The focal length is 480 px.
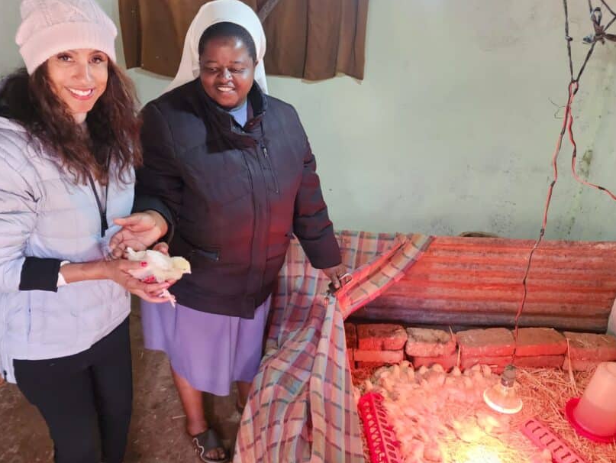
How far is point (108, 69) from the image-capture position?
138 centimetres

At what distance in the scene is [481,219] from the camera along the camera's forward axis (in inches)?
140

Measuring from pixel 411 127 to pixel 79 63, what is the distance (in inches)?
98.3

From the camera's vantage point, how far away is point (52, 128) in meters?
1.26

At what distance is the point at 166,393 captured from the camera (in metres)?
2.65

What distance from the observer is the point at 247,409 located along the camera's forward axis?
1861 millimetres

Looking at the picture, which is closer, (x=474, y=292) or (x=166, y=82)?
(x=474, y=292)

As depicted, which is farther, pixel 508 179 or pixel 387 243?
pixel 508 179

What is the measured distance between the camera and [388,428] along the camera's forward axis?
7.31 ft

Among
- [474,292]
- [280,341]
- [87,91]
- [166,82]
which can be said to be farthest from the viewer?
[166,82]

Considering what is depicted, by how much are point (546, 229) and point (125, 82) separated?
3.08 meters

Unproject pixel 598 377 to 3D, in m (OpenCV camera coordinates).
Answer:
(1.34, 0.68, 2.26)

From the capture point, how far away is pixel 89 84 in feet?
4.16

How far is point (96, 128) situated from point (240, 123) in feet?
1.75

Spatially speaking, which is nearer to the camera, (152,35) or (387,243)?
(387,243)

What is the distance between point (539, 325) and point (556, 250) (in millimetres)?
495

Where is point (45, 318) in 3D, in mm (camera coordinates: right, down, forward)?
(-797, 265, 1386)

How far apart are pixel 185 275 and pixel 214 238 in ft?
0.78

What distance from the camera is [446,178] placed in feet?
11.4

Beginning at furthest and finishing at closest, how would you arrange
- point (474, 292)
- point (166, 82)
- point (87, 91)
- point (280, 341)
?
1. point (166, 82)
2. point (474, 292)
3. point (280, 341)
4. point (87, 91)

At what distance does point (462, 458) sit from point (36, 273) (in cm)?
194

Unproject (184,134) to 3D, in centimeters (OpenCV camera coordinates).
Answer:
(-44, -34, 168)

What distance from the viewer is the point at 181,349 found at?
2055mm
